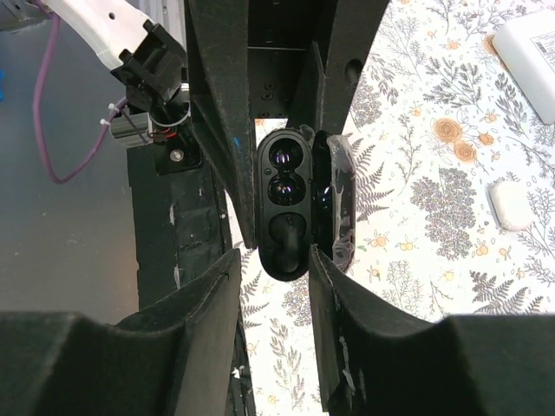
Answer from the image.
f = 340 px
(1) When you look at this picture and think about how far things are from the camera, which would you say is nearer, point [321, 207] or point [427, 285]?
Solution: point [321, 207]
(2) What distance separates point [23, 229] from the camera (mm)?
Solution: approx. 487 mm
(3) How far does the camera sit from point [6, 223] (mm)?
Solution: approx. 491 mm
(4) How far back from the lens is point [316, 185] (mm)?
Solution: approx. 147 mm
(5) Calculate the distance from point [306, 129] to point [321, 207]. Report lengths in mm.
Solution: approx. 34 mm
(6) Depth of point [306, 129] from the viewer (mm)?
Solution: approx. 146 mm
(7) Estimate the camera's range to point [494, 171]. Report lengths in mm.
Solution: approx. 472 mm
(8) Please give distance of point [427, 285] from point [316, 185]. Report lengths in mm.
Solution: approx. 349 mm
